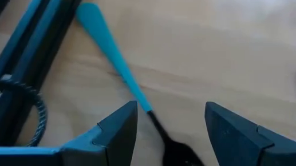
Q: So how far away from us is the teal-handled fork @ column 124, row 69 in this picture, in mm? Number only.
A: 129
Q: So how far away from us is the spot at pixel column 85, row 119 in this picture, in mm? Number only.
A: 121
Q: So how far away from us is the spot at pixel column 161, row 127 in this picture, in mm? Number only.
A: 117
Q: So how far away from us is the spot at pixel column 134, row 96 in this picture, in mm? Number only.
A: 125
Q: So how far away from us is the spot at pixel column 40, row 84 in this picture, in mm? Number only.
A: 124
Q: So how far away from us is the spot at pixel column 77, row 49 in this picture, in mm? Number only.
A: 136
